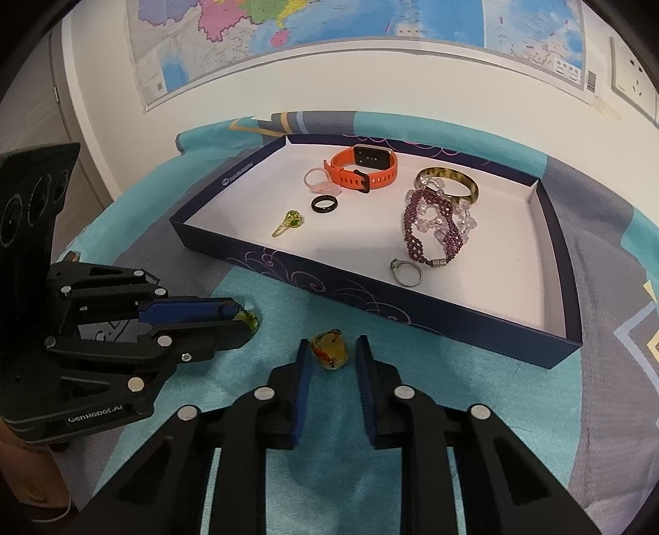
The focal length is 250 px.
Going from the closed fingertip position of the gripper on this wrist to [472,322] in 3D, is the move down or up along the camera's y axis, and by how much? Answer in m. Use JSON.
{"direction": "up", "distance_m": 0.019}

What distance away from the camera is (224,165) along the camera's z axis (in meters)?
0.306

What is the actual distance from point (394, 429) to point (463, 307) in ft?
0.203

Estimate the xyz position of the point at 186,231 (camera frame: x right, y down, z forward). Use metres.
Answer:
(-0.115, -0.042, 0.174)

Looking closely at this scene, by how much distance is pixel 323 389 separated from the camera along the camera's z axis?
115mm

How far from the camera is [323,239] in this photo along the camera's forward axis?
18.1 centimetres

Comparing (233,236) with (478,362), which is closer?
(478,362)

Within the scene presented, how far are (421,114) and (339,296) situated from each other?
0.270 metres

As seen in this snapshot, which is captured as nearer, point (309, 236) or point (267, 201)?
point (309, 236)

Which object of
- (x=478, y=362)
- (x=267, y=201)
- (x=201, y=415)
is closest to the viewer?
(x=201, y=415)

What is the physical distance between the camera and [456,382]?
108mm

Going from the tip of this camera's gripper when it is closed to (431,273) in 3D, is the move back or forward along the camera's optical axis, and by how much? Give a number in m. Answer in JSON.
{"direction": "forward", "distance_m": 0.022}

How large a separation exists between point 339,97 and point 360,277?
30.3 centimetres

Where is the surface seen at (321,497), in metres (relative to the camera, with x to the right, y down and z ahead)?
(-0.005, 0.094, 0.082)

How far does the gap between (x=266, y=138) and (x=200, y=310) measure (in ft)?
1.137

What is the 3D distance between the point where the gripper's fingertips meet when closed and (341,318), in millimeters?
21

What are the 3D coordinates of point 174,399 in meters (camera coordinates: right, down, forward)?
(-0.091, 0.067, 0.115)

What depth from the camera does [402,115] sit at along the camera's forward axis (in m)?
0.259

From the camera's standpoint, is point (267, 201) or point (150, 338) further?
point (267, 201)

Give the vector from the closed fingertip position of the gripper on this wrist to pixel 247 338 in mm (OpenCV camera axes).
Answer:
(-48, -6, 4)

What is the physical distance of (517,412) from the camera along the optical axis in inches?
3.55

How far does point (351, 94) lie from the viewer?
0.270m

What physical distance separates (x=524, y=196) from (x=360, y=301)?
21.1 centimetres

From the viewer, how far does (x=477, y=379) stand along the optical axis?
0.107 m

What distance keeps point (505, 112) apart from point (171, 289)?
1.282 ft

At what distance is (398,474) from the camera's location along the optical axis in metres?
0.085

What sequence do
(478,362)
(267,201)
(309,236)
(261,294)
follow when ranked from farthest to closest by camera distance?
(267,201) → (309,236) → (261,294) → (478,362)
